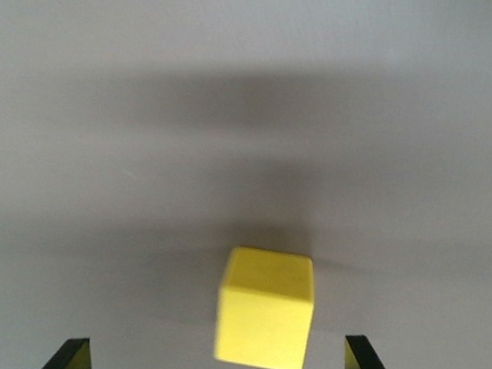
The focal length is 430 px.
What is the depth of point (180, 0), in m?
0.229
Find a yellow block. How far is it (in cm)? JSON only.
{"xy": [265, 308], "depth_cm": 23.1}
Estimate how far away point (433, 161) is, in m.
0.242
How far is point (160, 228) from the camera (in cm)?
27.7
